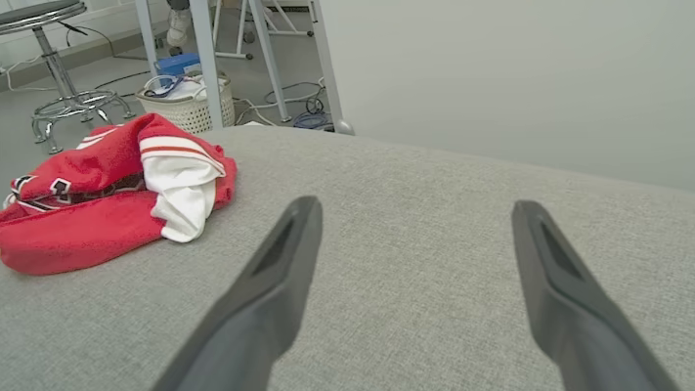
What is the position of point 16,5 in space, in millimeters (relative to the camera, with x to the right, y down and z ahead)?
(-1826, -1054, 2735)

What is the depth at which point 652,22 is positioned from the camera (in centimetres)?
47.8

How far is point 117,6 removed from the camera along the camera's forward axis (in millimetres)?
2972

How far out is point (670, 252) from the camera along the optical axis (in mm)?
281

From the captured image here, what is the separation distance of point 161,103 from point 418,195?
4.563 feet

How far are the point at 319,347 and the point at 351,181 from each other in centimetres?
18.6

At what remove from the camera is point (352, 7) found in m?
0.737

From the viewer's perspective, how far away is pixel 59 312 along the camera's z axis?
358 mm

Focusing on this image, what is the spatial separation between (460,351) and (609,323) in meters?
0.190

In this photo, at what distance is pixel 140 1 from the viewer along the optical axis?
5.948 ft

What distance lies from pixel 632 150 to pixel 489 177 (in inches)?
11.18

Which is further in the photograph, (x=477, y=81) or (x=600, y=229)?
(x=477, y=81)

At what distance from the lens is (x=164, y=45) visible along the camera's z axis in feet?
9.756

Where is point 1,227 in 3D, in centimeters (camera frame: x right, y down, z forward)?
(-26.0, 2.3, 38.5)

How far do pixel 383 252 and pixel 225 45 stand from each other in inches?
99.27

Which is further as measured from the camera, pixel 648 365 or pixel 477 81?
pixel 477 81

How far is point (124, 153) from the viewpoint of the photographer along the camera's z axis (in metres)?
0.416

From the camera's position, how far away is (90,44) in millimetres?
2989

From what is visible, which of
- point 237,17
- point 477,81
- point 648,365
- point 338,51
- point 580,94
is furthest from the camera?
point 237,17

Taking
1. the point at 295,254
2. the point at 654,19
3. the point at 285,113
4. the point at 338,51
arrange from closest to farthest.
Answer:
1. the point at 295,254
2. the point at 654,19
3. the point at 338,51
4. the point at 285,113

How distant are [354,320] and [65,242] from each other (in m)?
0.245

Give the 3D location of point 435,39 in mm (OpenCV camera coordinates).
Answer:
(127, -225, 669)

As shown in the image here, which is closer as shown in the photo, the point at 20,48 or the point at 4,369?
the point at 4,369
